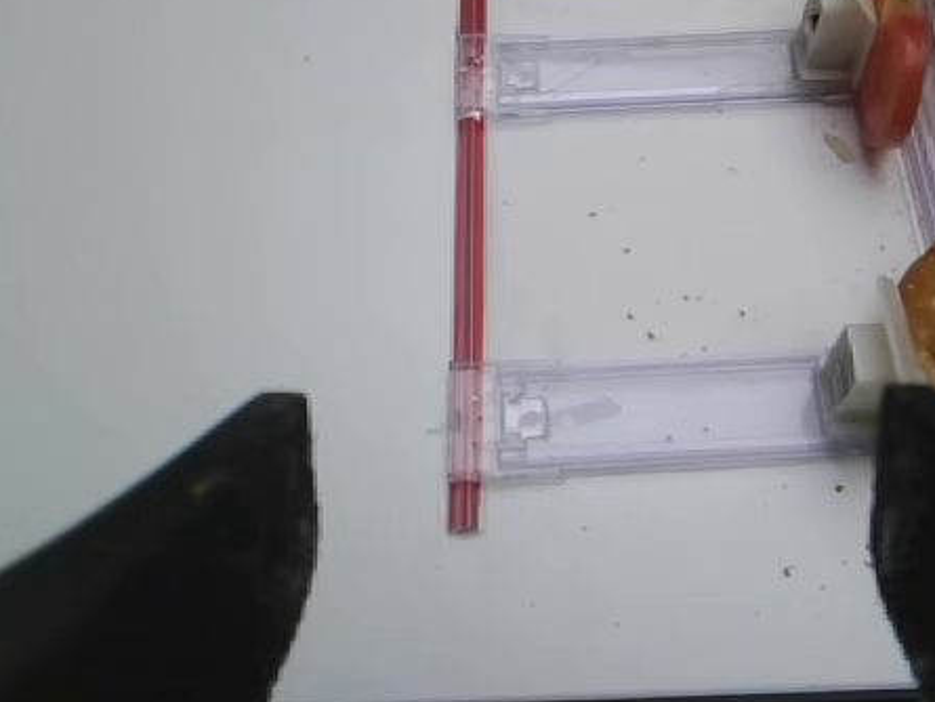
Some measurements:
**What's the left-right and up-down distance between where the gripper is pointing and the red strip @ 467,492? (in mm)**
38 to the left, 129 down

**How long is a straight line from the fingertips to the red tomato slice @ 902,49? (in mm) Digits only.**
256

**Tell me how much farther the gripper must advance to line up with the red strip @ 467,492. (in mm) Digits only.**
171

